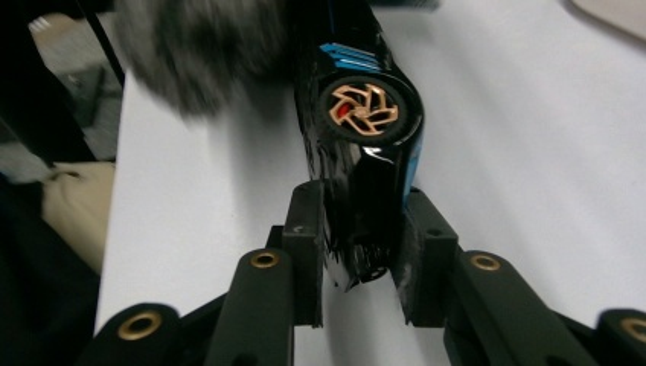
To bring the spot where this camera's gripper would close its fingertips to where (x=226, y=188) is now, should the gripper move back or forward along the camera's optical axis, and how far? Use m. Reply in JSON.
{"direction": "forward", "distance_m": 0.036}

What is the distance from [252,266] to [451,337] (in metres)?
0.045

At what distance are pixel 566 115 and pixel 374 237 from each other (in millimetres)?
142

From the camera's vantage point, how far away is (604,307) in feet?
0.377

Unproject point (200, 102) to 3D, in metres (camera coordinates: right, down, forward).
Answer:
(-0.046, -0.030, 0.124)

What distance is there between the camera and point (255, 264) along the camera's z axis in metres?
0.066

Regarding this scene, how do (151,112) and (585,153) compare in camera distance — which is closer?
(585,153)

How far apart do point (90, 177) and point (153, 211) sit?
172 millimetres

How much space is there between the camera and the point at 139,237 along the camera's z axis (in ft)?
0.452

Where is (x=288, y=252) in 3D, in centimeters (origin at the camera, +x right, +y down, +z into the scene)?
(-0.7, 1.5, 7.1)

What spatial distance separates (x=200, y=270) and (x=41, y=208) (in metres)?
0.224

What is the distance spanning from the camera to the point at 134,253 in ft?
0.440

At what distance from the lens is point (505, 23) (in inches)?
7.87

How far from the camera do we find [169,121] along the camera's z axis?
6.73 inches

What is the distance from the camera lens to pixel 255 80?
18.4cm

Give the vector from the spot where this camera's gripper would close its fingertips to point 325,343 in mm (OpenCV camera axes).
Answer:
(-8, 49, 1)

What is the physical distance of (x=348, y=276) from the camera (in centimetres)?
8.6

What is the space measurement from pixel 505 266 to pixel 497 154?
0.099 m

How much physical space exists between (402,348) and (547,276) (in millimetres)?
61

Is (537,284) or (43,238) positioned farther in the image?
(43,238)

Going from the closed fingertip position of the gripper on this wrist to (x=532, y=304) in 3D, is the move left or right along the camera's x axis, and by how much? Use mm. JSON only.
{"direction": "right", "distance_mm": 27}

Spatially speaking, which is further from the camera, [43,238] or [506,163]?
[43,238]

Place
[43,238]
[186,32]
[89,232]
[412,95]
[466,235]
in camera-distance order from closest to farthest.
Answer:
[412,95] < [186,32] < [466,235] < [43,238] < [89,232]

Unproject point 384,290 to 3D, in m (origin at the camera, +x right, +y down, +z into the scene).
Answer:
(0.023, 0.040, 0.122)

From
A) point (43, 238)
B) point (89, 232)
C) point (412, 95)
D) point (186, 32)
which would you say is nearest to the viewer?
point (412, 95)

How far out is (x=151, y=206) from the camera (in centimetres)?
14.5

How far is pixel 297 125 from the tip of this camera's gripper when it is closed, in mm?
67
